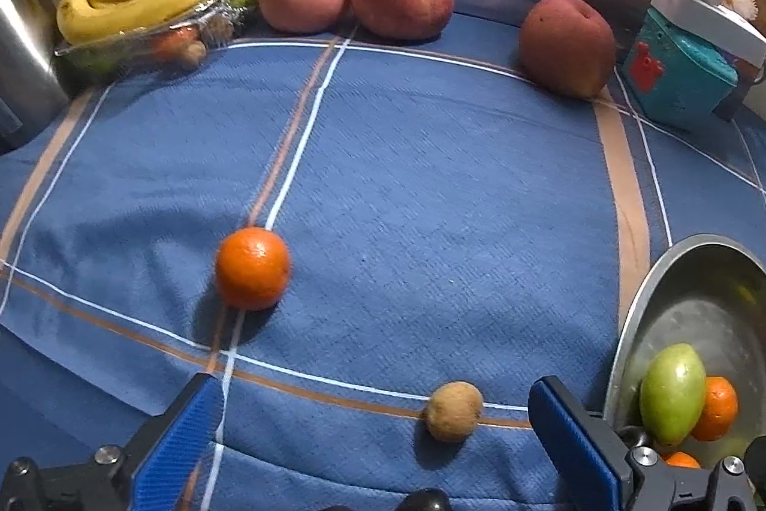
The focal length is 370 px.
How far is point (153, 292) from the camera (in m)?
0.170
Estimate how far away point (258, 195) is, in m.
0.191
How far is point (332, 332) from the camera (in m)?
0.165
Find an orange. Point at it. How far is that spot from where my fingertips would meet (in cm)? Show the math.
Where the fingertips would meet: at (371, 363), depth ≈ 13.1 cm
Orange: at (251, 255), depth ≈ 14.5 cm
Forward = object depth − fingertip depth = 14.5 − 13.1 = 1.4 cm
Right of the fingertips ≈ -4.9 cm
Down from the fingertips ≈ -4.0 cm
Total distance = √(forward² + right² + down²) = √(1.4² + (-4.9)² + (-4.0)²) = 6.5 cm
